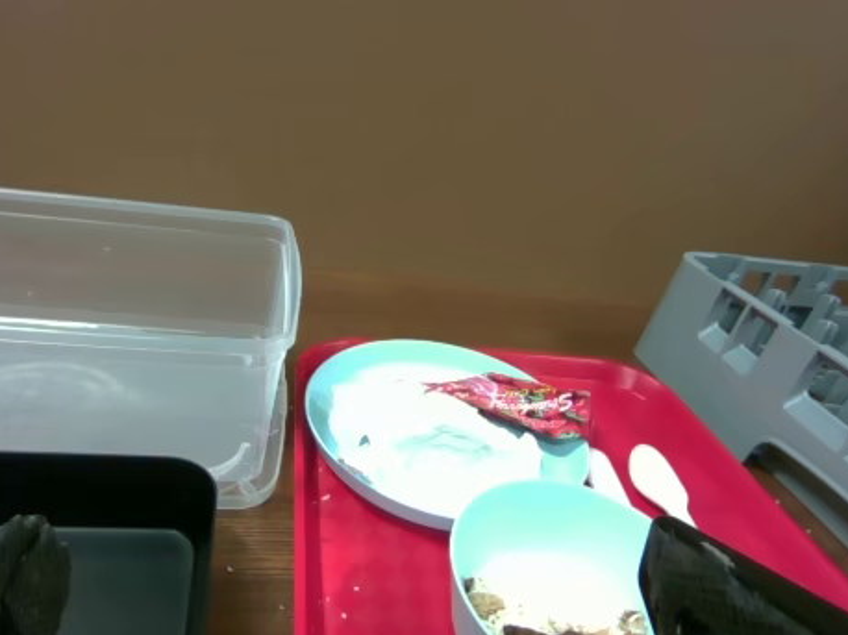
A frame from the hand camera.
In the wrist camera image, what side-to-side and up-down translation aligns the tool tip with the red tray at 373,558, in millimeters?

right by 10; down by 166

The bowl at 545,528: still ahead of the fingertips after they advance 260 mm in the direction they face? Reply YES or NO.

NO

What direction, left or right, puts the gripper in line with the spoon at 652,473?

right

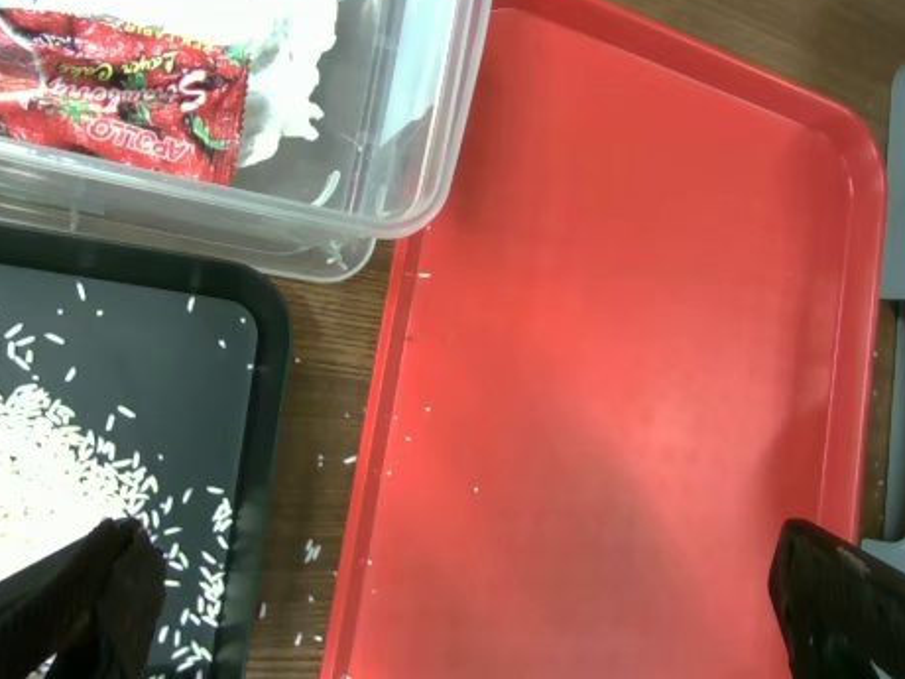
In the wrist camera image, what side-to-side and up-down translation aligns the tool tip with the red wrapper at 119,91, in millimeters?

left by 121; up by 49

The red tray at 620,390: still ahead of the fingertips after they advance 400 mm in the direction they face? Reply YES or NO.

NO

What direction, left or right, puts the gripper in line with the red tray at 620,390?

right

